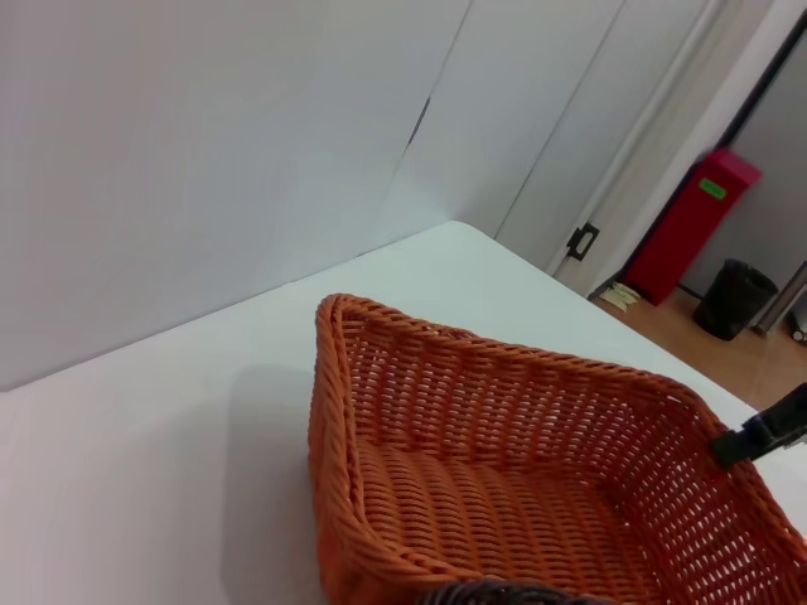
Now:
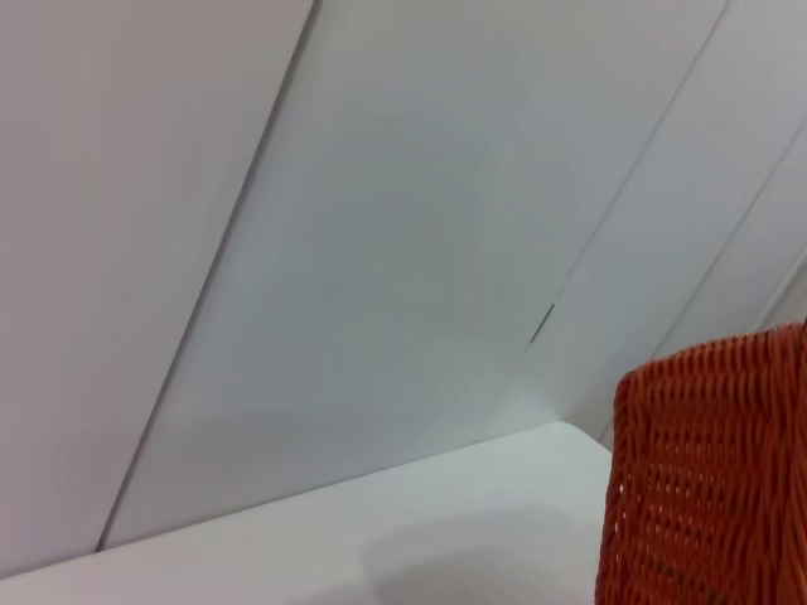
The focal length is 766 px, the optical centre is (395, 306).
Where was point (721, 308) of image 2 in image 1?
[611, 85]
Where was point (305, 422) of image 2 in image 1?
[140, 259]
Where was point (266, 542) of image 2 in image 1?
[117, 388]
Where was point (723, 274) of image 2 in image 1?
[609, 48]
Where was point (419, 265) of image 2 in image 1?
[240, 67]
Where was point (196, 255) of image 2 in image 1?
out of view
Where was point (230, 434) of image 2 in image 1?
[43, 283]
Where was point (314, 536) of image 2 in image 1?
[173, 374]
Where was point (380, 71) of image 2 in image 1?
out of view
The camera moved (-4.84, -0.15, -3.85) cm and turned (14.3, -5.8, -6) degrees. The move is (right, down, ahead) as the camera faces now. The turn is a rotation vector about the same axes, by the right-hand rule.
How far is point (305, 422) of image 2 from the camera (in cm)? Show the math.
In image 1: (140, 259)
Lens distortion: small
Corrected for the turn = (140, 259) rotated by (-14.3, 5.8, 6) degrees = (218, 428)
Disparity in x = 218 − 305 = -87 px
Pixels from centre = 218 − 395 = -177 px
Depth = (focal length × move right − pixels from centre × move ahead) / disparity = (766 × (-4.84) − (-177) × (-3.85)) / (-87) = (-3707.44 − 681.45) / (-87) = -4388.89 / (-87) = 50.4 cm
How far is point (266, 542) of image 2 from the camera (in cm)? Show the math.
In image 1: (117, 388)
Lens distortion: small
Corrected for the turn = (117, 388) rotated by (-14.3, 5.8, 6) degrees = (172, 558)
Disparity in x = 172 − 266 = -94 px
Pixels from centre = 172 − 395 = -223 px
Depth = (focal length × move right − pixels from centre × move ahead) / disparity = (766 × (-4.84) − (-223) × (-3.85)) / (-94) = (-3707.44 − 858.55) / (-94) = -4565.99 / (-94) = 48.6 cm
